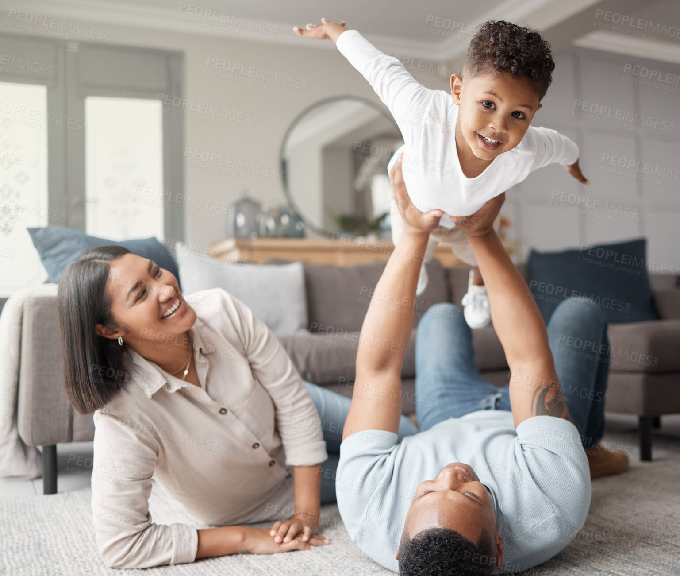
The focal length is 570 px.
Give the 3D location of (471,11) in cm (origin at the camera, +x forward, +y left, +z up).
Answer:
(441, -103, 215)

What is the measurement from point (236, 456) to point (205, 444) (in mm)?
89

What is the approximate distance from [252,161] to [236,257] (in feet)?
3.70

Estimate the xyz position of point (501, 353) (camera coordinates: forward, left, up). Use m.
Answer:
(2.60, -0.74, -0.30)

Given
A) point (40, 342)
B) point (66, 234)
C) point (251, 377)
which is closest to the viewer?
point (251, 377)

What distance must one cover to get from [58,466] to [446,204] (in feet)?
6.17

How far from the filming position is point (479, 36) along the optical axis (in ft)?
3.40

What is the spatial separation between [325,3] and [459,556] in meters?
4.24

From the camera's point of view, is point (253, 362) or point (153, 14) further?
point (153, 14)

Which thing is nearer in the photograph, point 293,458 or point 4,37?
point 293,458

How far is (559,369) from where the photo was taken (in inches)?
63.0

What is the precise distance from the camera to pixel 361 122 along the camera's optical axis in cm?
487

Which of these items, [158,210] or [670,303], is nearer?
[670,303]

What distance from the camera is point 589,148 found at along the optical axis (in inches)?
211

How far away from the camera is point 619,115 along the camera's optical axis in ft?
17.8

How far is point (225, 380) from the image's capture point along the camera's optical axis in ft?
4.54

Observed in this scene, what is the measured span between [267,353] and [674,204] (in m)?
5.56

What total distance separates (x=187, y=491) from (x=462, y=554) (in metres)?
0.75

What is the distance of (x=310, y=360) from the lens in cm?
229

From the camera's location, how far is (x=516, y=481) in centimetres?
108

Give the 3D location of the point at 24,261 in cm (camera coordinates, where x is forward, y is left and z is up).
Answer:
(414, 231, 19)

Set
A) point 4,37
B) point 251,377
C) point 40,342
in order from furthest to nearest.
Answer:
point 4,37 → point 40,342 → point 251,377

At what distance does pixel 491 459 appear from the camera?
115cm
